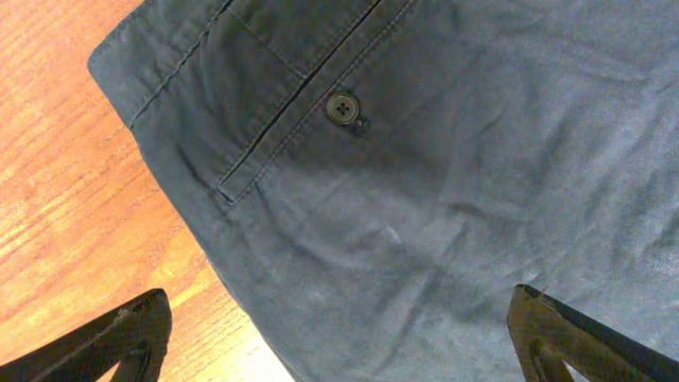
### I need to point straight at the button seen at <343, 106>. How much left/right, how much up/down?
Right: 0.3 cm / up: 3.9 cm.

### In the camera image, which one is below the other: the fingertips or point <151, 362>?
Point <151, 362>.

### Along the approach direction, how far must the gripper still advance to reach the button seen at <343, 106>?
Roughly 9.4 cm.

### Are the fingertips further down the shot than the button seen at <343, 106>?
Yes.

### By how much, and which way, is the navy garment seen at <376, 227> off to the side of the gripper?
Right: 1.9 cm.

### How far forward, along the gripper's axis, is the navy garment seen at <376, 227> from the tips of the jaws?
Roughly 7.2 cm.

